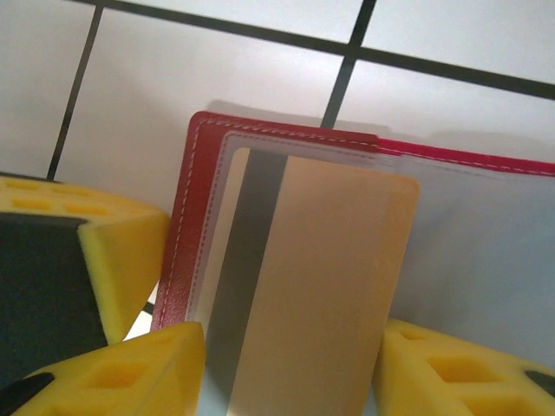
### How far to the left or right of where the gripper is pointing is the tan card at <321, 286>? Answer in a sentence.
The sideways correction needed to align the end effector with the tan card at <321, 286> is 9 mm right.

### Left of the end effector or right of it, where's the card holder at <185, 234>? Answer in a sentence.
To center on the card holder at <185, 234>, the arm must translate left.

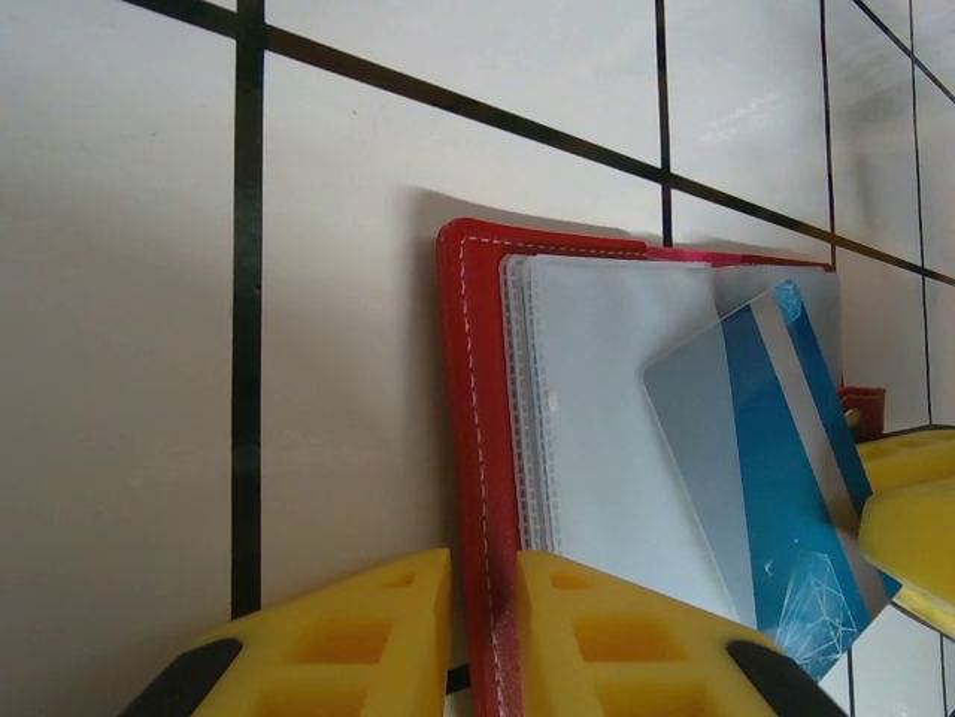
### How far to the left or right of where the gripper is pointing is the blue-and-grey credit card at <761, 448>? Answer in a sentence.
The sideways correction needed to align the end effector with the blue-and-grey credit card at <761, 448> is 63 mm right.

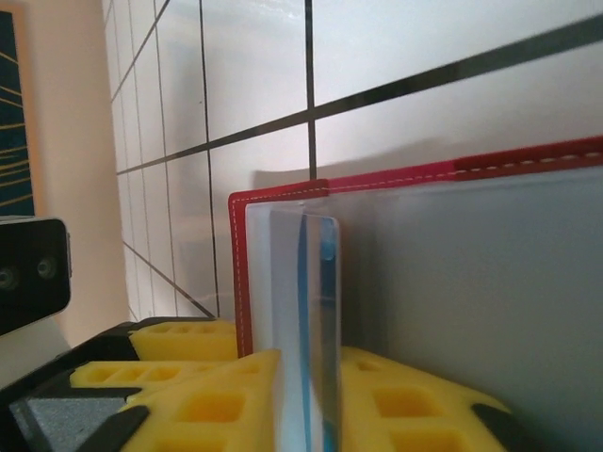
### How far to the left or right of where the gripper is pointing is the credit card at <320, 282>? Answer in a sentence.
The sideways correction needed to align the end effector with the credit card at <320, 282> is 3 mm right.

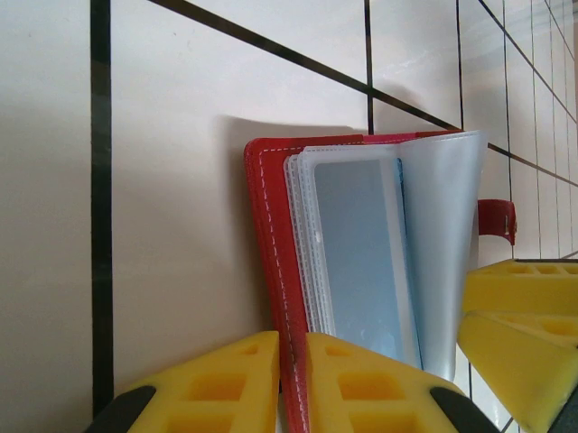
### How far to the left or right of where the gripper is pointing is the wallet at <269, 226>? Answer in a sentence.
The sideways correction needed to align the end effector with the wallet at <269, 226> is 6 mm left.

